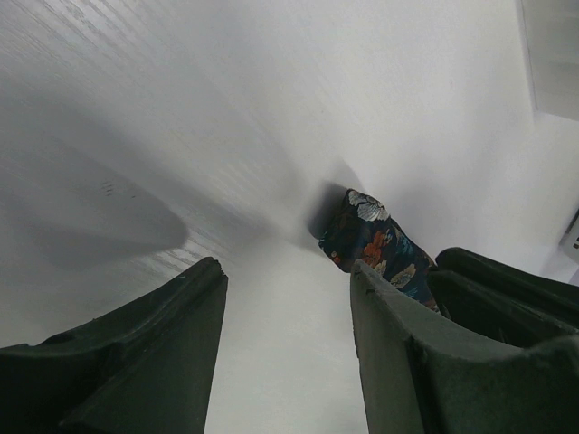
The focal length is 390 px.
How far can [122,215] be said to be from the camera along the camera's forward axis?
132 mm

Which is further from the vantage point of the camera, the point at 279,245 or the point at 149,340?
the point at 279,245

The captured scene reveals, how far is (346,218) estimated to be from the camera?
7.48 inches

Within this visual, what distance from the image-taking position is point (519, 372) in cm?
3.7

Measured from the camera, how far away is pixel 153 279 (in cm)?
15.2

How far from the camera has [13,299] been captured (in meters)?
0.122

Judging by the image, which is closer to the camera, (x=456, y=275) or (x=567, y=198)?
(x=456, y=275)

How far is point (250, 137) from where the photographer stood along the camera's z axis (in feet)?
0.494

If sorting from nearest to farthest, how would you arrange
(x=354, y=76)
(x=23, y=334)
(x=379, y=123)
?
1. (x=23, y=334)
2. (x=354, y=76)
3. (x=379, y=123)

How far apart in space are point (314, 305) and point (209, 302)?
0.385 ft

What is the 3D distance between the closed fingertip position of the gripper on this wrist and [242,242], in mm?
31

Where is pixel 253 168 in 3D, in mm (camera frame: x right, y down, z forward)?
(-14, -19, 158)

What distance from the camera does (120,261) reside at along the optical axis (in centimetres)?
13.9

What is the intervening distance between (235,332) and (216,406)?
0.051 metres

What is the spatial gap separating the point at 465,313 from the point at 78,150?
0.556ft

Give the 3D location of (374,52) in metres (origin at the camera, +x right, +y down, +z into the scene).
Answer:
(0.037, -0.072, 0.171)

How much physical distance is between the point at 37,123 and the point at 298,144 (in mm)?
94

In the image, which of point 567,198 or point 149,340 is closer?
point 149,340

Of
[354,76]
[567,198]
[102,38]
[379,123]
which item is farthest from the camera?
[567,198]

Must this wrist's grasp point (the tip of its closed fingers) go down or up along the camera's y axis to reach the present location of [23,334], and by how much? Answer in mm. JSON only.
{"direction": "down", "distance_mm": 20}

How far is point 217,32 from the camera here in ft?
0.409

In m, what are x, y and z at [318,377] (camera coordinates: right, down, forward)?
(0.021, 0.114, 0.275)

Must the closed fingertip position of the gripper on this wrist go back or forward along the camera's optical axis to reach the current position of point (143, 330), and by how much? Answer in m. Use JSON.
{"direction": "back", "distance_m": 0.069}

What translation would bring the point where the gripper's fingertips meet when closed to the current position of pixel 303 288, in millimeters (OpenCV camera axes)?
(9, 21, 66)

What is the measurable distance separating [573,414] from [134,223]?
13.1 cm

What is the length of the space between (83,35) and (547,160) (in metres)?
0.408

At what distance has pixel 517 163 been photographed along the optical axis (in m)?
0.327
